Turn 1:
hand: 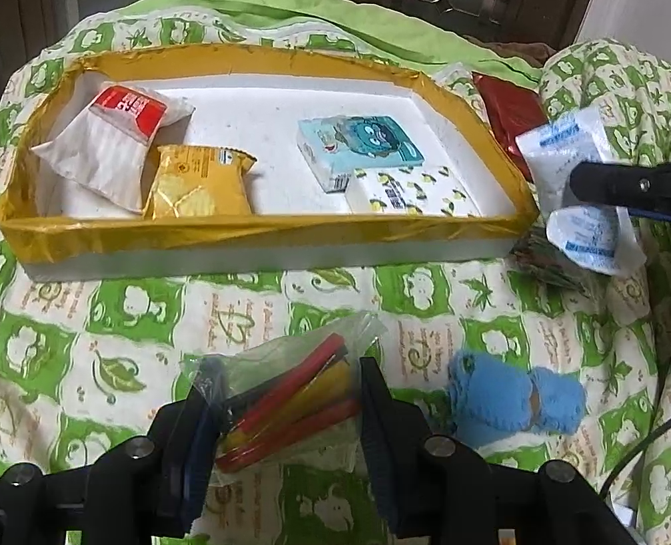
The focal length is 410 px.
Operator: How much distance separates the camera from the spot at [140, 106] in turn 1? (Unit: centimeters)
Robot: 21.1 cm
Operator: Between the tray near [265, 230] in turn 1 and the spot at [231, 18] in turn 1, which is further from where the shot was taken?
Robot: the spot at [231, 18] in turn 1
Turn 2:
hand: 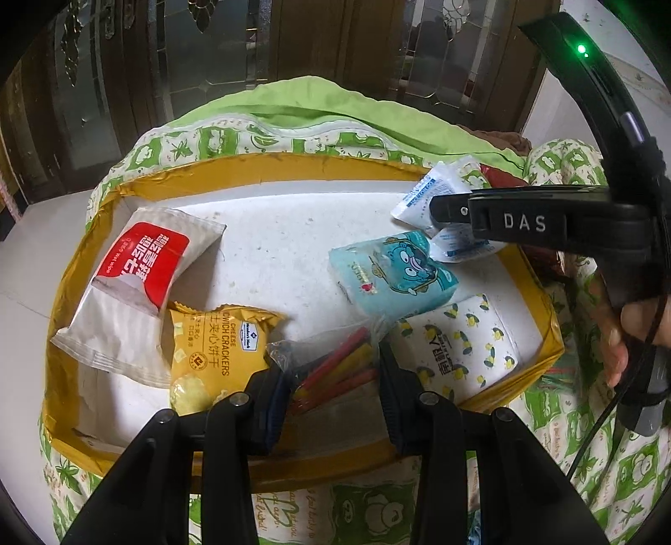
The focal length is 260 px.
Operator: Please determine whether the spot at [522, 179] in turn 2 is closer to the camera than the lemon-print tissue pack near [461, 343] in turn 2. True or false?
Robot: false
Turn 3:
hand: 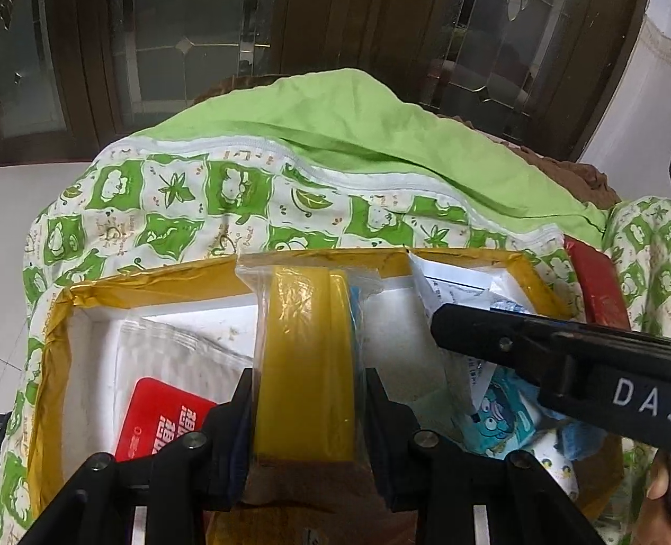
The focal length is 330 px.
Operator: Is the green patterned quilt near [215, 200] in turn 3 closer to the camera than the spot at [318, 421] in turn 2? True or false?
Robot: false
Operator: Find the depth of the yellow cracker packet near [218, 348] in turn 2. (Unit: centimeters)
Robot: 10.2 cm
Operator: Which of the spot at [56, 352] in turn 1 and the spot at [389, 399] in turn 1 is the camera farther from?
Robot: the spot at [56, 352] in turn 1
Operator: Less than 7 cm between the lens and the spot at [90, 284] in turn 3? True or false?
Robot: false
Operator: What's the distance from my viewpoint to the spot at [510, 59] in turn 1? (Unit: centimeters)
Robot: 43.0 cm
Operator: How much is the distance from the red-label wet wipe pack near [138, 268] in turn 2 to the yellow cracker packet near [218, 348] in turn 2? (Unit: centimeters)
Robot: 6.1 cm
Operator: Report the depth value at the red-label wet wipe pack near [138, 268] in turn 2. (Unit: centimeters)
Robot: 10.3 cm
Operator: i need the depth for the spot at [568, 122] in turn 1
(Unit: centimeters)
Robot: 17.1 cm
